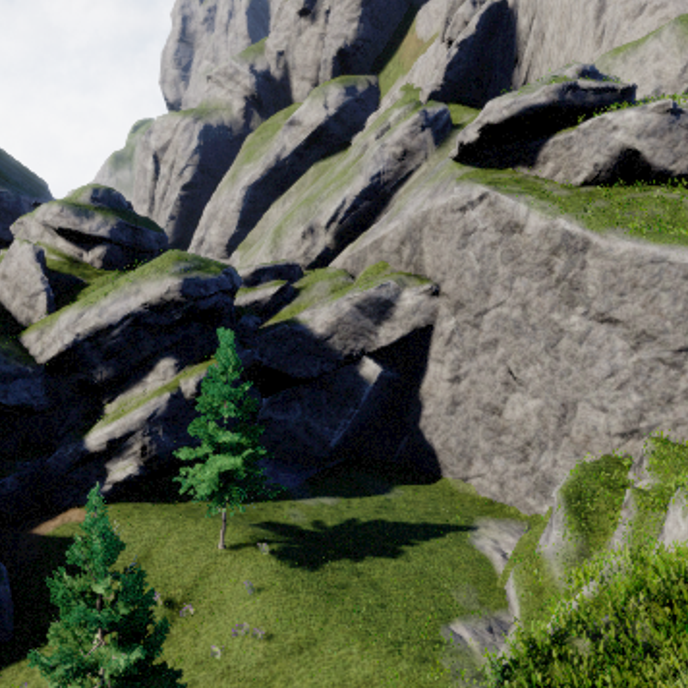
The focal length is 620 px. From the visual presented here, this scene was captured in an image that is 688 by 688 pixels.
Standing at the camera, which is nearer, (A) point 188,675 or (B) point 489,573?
(A) point 188,675

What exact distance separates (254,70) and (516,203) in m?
50.0

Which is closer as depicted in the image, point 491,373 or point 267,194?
point 491,373

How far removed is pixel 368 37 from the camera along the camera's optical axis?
72.5 meters

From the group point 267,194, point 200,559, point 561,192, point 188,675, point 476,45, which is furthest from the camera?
point 267,194

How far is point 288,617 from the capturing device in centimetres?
2460

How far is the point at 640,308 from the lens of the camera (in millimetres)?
29392

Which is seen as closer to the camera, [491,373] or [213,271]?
[213,271]

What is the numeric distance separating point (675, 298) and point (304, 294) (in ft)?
70.8

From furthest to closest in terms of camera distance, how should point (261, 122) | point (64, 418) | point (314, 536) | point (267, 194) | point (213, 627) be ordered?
point (261, 122)
point (267, 194)
point (64, 418)
point (314, 536)
point (213, 627)

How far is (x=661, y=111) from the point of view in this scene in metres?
34.8

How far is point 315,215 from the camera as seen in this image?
4911cm

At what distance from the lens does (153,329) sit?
105 ft

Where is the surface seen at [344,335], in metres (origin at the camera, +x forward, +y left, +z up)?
(38.94, 0.14, 0.50)

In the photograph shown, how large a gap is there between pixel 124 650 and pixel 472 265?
27934mm

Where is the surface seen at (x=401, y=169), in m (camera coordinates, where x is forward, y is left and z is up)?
(51.04, -4.25, 13.93)

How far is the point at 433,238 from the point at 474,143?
19.8 feet

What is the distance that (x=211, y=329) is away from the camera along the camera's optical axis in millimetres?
33832

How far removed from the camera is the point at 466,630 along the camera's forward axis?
24834 mm

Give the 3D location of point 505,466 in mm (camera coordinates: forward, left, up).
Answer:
(36267, -8977, -7047)

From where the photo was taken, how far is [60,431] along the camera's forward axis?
110 feet

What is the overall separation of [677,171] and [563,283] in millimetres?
9518

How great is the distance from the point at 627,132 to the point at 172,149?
5032 centimetres
